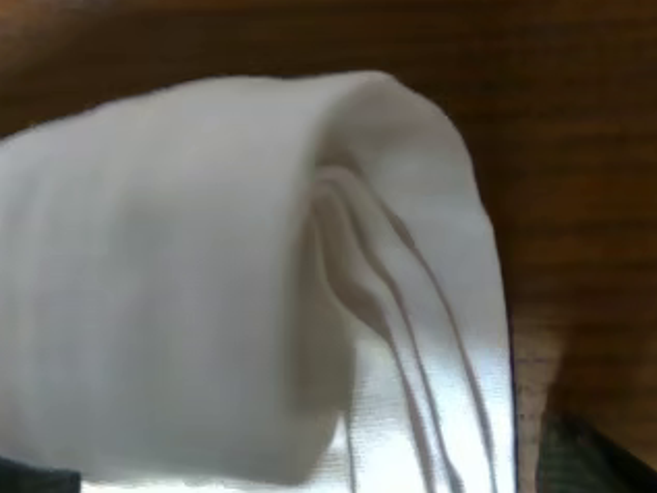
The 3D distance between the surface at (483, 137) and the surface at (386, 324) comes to 26 mm.
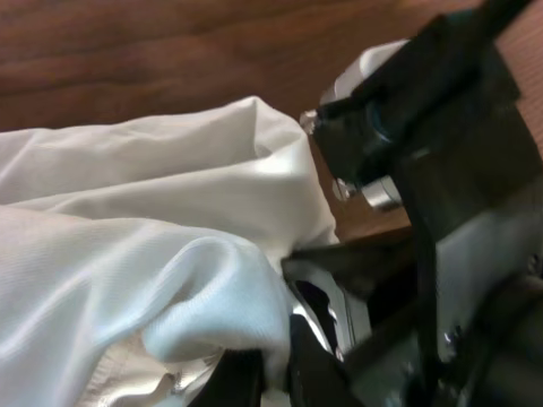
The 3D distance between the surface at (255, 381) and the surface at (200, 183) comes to 115 mm.
